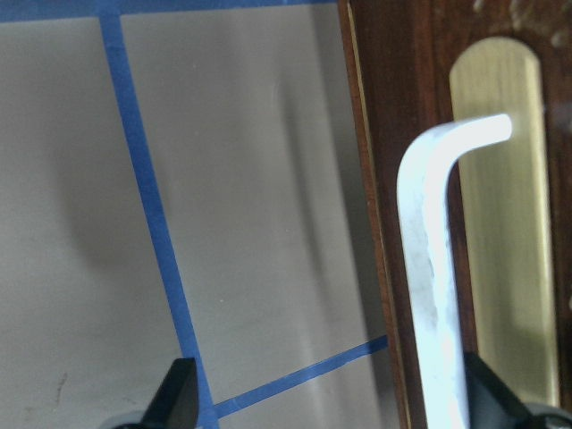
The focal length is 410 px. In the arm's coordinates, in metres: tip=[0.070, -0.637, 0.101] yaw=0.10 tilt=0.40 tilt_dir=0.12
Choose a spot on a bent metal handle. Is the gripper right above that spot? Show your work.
Bent metal handle: at (432, 155)
Where the gripper would land: (243, 293)
Gap right in the image ≈ 0.019 m
Gap up in the image ≈ 0.078 m
Image right, in the arm's axes = (cos(yaw), sin(yaw)) = (cos(0.10), sin(0.10)) = (0.995, 0.100)
Image up, in the arm's axes = (-sin(yaw), cos(yaw)) = (-0.100, 0.995)
Move = gap right × image right + gap up × image up = 0.019 × (0.995, 0.100) + 0.078 × (-0.100, 0.995) = (0.011, 0.080) m
New position = tip + move = (0.070, -0.637) + (0.011, 0.080) = (0.081, -0.557) m
Length of the move = √(0.011² + 0.080²) = 0.081 m
Lined up (within 0.02 m)? 0.081 ≥ 0.02, so no
